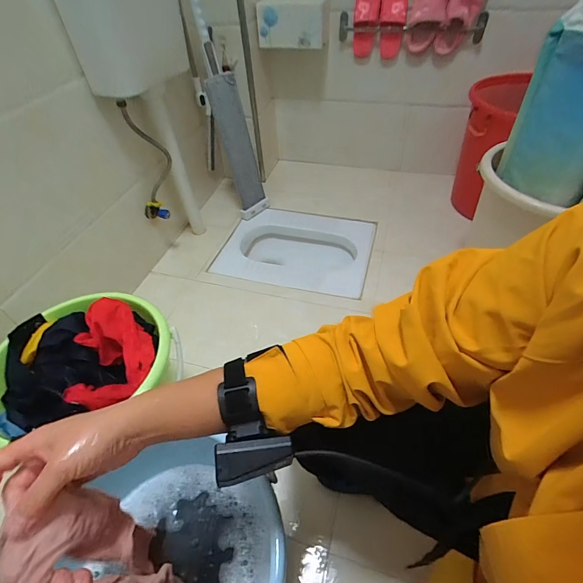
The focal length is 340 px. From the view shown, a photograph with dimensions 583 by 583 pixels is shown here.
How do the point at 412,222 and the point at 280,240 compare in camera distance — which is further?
the point at 412,222

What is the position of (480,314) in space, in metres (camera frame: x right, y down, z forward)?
(0.132, 0.016, 0.241)

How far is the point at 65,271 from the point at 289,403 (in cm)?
87.5

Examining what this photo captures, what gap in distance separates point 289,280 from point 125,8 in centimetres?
81.3

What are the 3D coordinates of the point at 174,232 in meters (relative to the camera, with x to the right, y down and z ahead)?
(-0.418, -0.211, 1.228)

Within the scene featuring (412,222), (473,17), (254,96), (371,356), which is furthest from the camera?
(412,222)

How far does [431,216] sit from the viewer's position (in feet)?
4.89

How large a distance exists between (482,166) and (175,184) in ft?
3.05

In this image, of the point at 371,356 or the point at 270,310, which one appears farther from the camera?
the point at 270,310

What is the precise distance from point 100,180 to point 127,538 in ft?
3.05

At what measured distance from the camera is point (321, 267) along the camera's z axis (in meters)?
1.21

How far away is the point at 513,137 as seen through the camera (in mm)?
833

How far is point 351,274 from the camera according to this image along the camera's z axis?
3.846 feet

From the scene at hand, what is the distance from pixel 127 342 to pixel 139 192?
0.61 meters

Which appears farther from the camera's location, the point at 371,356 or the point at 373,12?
the point at 373,12

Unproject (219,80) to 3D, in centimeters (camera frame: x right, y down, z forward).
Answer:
(-21.5, -63.1, 102.8)

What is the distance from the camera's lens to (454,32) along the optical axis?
1056mm

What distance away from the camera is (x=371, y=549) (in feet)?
2.13

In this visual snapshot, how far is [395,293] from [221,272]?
1.890 ft

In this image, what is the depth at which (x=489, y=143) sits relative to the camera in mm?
1033

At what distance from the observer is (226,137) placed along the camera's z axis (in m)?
1.18

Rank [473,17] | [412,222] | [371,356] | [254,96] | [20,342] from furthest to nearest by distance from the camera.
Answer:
[412,222] > [254,96] > [473,17] > [20,342] > [371,356]

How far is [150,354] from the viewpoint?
63.3 centimetres
